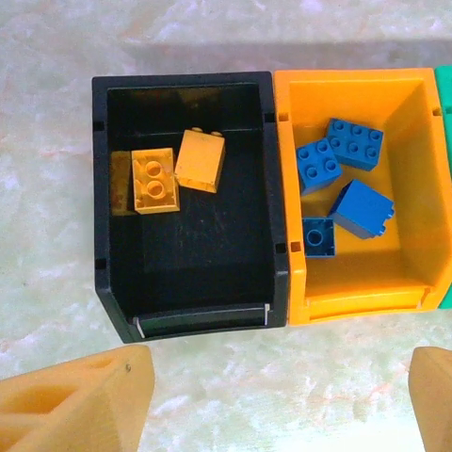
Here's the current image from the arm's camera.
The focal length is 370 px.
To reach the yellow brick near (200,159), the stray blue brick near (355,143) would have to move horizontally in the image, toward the left.
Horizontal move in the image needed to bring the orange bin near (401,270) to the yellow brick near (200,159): left.
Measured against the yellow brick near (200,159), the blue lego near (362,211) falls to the right in the image.
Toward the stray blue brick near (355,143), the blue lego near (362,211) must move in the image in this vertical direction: up.
